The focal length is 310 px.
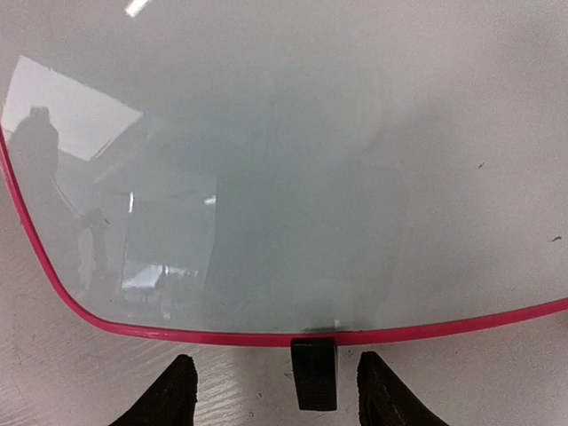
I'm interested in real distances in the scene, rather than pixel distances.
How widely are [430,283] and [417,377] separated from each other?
0.04 meters

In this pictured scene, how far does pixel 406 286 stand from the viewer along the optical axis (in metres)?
0.12

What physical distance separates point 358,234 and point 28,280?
20.6 cm

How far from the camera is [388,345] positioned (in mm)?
117

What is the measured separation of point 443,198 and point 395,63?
0.192ft

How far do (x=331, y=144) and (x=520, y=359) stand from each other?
0.441 ft

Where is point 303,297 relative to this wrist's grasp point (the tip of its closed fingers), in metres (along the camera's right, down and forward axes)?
(0.008, -0.016, 0.031)

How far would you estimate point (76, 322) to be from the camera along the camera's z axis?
14.0cm

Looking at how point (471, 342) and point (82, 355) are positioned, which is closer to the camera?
point (471, 342)

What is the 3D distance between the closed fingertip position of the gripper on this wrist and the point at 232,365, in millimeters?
40

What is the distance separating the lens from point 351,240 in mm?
121

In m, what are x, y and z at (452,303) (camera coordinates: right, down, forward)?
(0.078, 0.040, 0.117)

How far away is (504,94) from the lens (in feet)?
0.34

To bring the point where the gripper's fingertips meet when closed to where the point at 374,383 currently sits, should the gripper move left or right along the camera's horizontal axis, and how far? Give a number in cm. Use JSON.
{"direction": "right", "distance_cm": 2.8}

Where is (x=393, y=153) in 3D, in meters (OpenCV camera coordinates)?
(0.047, -0.024, 0.115)

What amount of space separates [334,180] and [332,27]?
6.2 centimetres

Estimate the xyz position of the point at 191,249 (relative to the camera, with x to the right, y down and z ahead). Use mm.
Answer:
(-37, 15, 126)

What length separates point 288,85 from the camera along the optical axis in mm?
113

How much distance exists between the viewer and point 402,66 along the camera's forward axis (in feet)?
0.34

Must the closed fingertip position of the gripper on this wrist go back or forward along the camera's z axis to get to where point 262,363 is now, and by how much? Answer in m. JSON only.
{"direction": "forward", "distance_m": 0.028}

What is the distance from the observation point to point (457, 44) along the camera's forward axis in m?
0.10

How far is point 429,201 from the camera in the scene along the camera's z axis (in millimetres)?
116

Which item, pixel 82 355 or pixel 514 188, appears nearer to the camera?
pixel 514 188

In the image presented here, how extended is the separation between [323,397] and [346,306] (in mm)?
40
